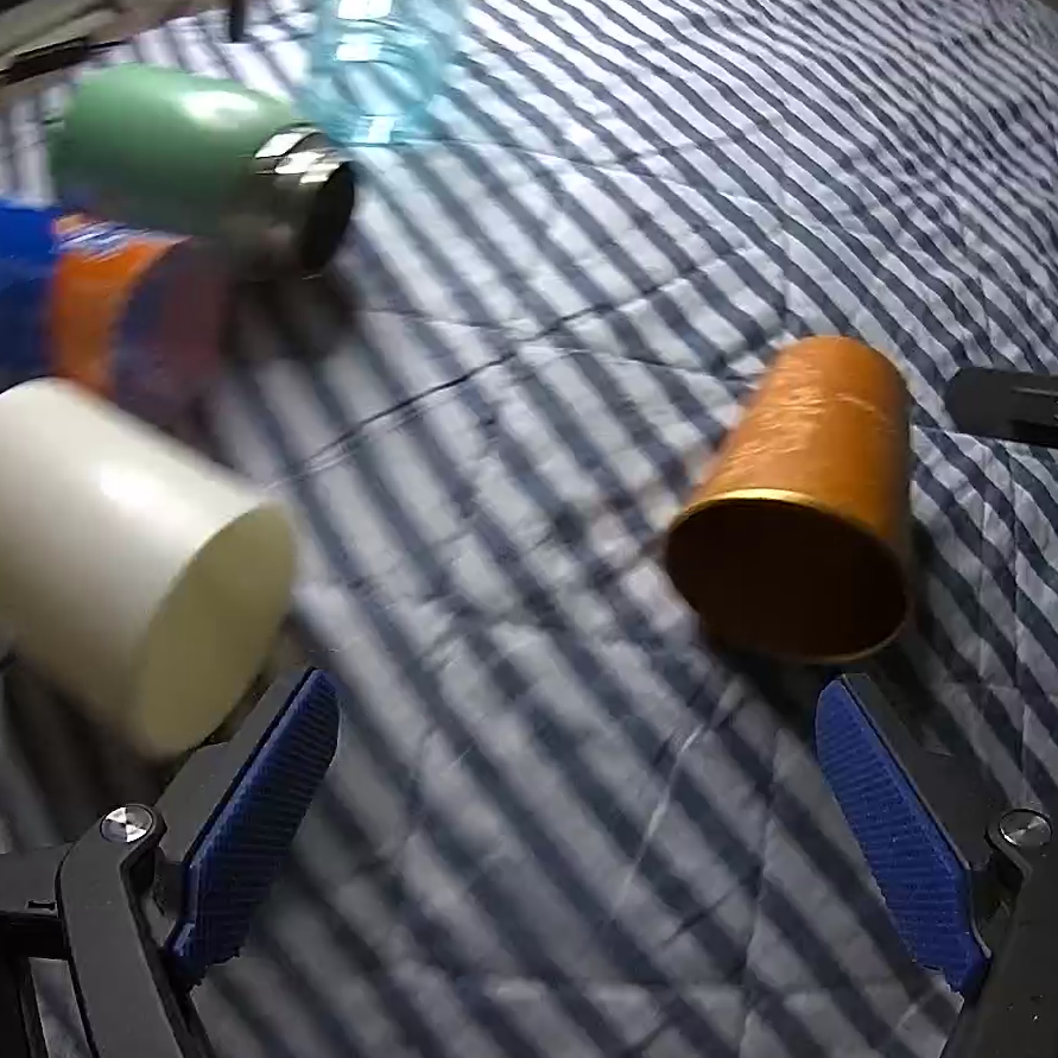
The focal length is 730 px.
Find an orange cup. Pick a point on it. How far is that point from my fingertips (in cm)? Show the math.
Where the fingertips would meet: pixel (574, 664), depth ≈ 13.1 cm
Orange cup: pixel (789, 551), depth ≈ 23.7 cm
Ahead = object depth - fingertip depth = 23.7 - 13.1 = 10.6 cm
Right of the fingertips ≈ 7.1 cm
Down from the fingertips ≈ -0.9 cm
Total distance = √(ahead² + right² + down²) = √(10.6² + 7.1² + (-0.9)²) = 12.8 cm
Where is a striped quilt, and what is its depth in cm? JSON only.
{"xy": [571, 931], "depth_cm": 18.6}
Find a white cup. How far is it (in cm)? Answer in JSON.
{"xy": [130, 566], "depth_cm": 14.4}
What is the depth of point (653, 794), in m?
0.208
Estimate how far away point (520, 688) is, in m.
0.218
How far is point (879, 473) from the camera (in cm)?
19.6
